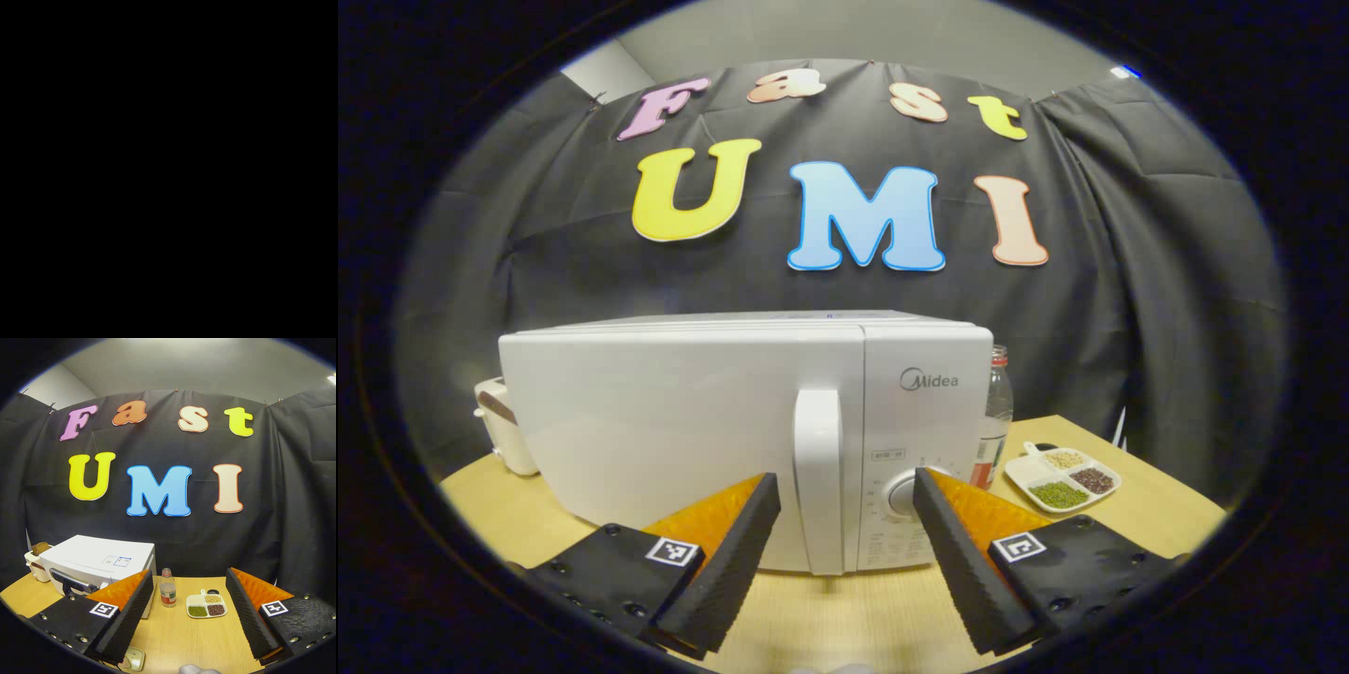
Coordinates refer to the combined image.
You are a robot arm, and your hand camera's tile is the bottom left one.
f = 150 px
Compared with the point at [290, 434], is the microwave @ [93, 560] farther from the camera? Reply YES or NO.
NO.

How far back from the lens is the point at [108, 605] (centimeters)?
About 7.0 cm.

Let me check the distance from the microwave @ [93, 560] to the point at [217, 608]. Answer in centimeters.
Somewhere around 48.7 cm.

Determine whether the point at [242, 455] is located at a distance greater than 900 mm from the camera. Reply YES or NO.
NO.

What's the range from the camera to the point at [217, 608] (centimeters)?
Roughly 41.8 cm from the viewpoint.

